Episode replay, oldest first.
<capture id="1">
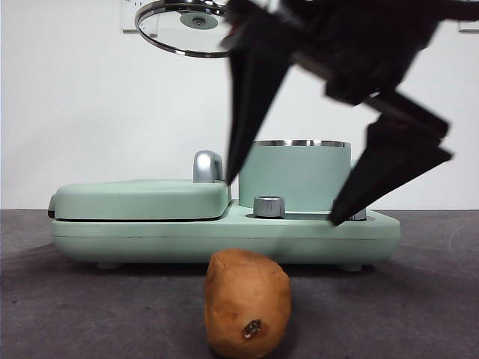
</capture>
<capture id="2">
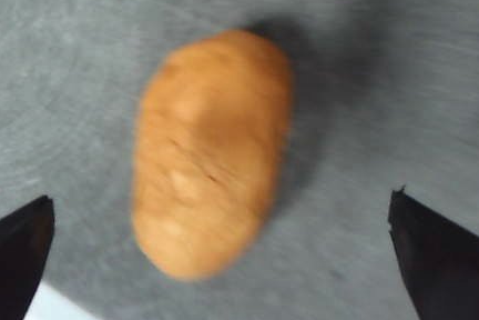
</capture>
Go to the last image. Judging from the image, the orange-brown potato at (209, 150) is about 3.4 inches long.
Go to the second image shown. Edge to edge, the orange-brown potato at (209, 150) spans 2.0 inches.
